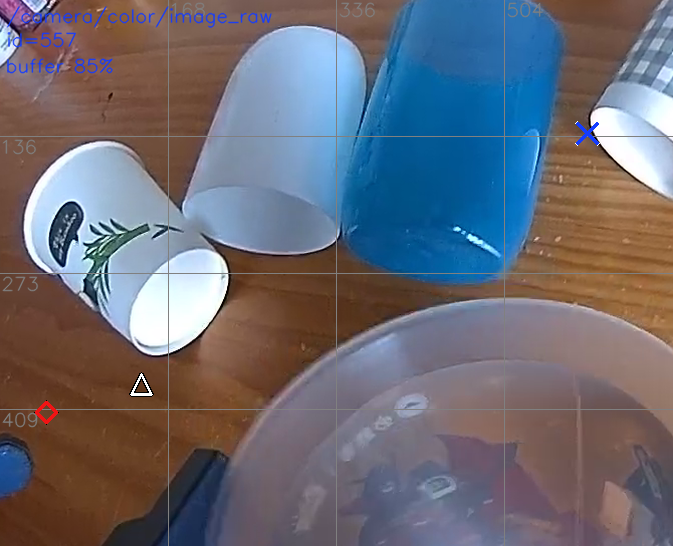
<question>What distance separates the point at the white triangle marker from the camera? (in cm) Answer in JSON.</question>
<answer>{"result_cm": 27.9}</answer>
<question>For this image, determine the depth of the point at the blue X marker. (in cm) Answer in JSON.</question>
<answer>{"result_cm": 23.4}</answer>
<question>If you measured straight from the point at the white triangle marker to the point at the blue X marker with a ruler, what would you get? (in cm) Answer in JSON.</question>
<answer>{"result_cm": 22.7}</answer>
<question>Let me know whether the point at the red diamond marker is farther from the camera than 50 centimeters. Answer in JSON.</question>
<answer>{"result": false}</answer>
